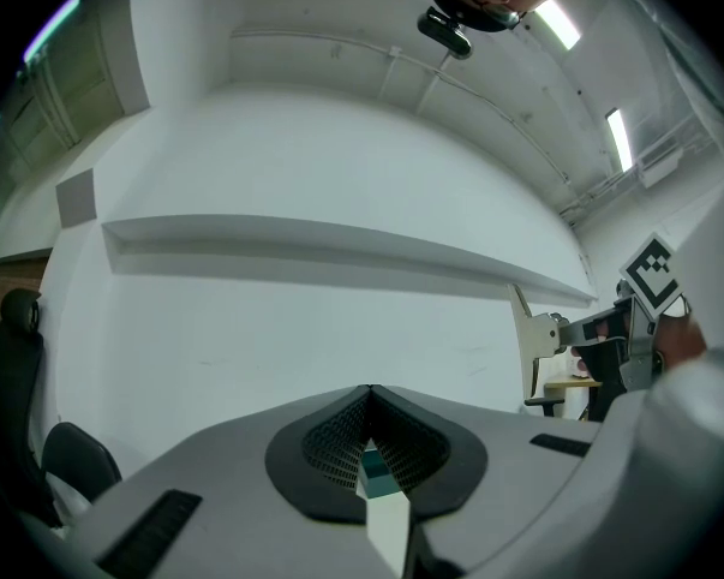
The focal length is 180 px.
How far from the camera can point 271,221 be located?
54.2 centimetres

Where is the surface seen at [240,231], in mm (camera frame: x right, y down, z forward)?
(-433, -209, 569)

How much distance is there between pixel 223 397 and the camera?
1.448 ft

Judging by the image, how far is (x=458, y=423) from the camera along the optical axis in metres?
0.06

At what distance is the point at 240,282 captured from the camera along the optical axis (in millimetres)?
581

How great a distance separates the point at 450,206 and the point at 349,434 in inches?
39.42

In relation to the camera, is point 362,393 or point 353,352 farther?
point 353,352

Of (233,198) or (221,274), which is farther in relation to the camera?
(221,274)

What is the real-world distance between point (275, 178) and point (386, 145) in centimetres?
67.6

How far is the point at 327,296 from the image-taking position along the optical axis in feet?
2.15

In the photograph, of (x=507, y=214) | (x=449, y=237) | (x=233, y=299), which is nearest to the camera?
(x=233, y=299)

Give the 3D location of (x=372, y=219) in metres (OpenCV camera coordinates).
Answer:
(0.038, -0.252, 0.624)

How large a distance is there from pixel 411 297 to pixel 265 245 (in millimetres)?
625

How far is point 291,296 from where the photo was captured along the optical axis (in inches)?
24.32

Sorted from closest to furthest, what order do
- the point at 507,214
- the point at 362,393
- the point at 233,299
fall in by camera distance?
the point at 362,393 < the point at 233,299 < the point at 507,214

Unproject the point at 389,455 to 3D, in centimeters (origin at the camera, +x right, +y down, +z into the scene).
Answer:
(1.5, 9.5, 8.0)

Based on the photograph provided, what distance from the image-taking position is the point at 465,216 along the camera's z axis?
32.45 inches

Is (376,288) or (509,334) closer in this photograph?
(376,288)

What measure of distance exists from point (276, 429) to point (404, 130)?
161.5cm

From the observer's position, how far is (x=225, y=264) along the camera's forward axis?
1.916 feet

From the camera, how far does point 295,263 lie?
0.66 m

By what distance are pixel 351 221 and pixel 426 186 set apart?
51.3 cm

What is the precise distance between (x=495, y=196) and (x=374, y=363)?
1.47 m
